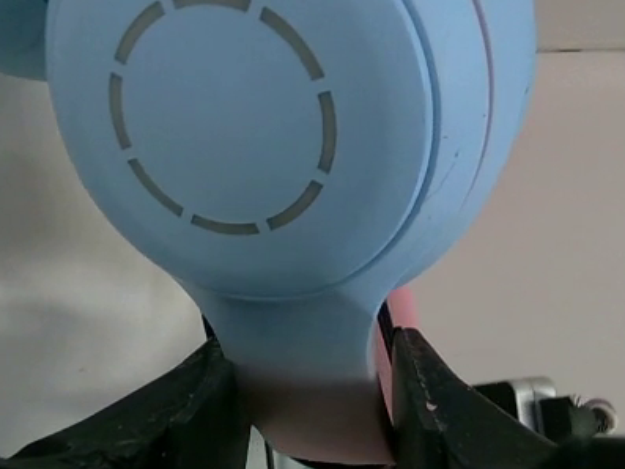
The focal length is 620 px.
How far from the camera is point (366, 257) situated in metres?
0.097

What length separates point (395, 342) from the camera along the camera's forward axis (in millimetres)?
131

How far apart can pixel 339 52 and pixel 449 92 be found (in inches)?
0.63

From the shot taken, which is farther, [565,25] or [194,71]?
[565,25]

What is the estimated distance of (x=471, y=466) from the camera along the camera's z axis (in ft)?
0.212

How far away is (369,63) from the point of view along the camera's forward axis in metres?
0.081

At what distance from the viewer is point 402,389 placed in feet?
0.361

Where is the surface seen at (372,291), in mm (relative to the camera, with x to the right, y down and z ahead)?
(11, 10, 108)

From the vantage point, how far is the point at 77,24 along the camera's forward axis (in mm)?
90

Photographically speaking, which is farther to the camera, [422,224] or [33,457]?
[422,224]

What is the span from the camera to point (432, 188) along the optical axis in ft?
0.303

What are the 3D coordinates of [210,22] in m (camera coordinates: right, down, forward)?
(-0.013, -0.028, 0.084)

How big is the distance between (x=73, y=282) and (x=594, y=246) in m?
0.566

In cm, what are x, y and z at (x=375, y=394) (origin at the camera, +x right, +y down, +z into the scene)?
(1.3, 3.2, 12.1)

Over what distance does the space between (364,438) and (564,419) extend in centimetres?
15.4

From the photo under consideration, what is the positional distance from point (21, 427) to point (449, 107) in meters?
0.159

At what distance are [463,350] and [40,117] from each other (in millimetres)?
538

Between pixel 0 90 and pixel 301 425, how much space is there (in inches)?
4.72

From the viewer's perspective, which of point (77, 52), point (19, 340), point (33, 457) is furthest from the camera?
point (19, 340)

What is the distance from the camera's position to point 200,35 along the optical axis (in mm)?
86

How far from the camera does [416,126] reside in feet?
0.278

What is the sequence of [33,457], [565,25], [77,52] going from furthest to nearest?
[565,25] → [77,52] → [33,457]

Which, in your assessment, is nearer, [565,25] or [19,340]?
[19,340]
